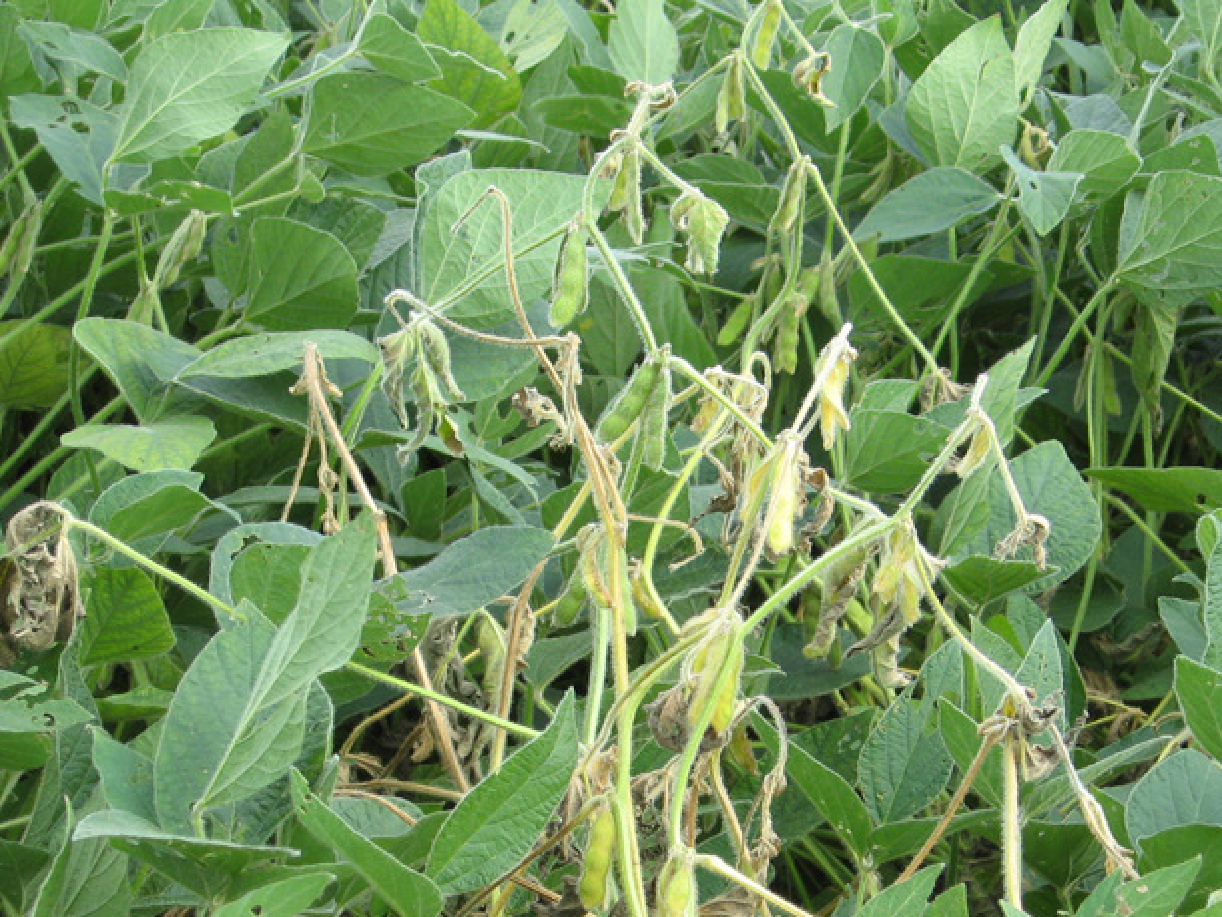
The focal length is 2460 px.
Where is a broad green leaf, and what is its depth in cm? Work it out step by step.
Location: (258, 686)
Edges: (162, 822), (369, 529)
Span in pixels = sqrt((369 - 162)^2 + (822 - 529)^2) = 359 px
Real span: about 11.3 cm
Depth = focal length * real span / span in pixels = 2460 * 11.3 / 359 = 77.4 cm
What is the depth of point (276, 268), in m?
1.024
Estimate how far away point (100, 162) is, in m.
1.059
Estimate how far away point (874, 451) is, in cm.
103.9
